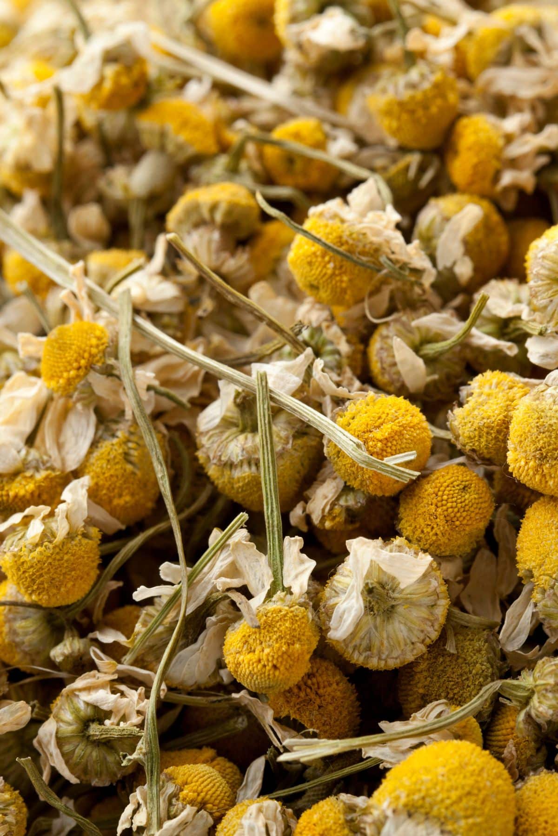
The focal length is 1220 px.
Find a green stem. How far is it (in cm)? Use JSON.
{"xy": [269, 483], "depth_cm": 8.2}
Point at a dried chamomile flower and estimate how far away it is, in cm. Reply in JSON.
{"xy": [383, 604], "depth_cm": 7.9}
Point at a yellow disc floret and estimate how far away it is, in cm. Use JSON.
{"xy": [381, 440], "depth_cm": 8.2}
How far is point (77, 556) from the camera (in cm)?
8.6
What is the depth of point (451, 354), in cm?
9.2
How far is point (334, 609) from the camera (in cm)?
8.0
